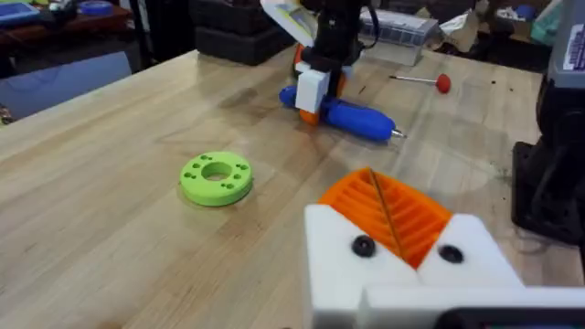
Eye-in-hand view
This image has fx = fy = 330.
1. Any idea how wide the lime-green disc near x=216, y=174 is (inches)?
Around 3.4 in, I'd say.
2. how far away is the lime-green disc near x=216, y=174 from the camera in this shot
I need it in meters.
Somewhere near 0.437 m.
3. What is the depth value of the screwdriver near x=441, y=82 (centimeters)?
Around 68.0 cm.
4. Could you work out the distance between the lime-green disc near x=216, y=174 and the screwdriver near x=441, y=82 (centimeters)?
roughly 50.8 cm
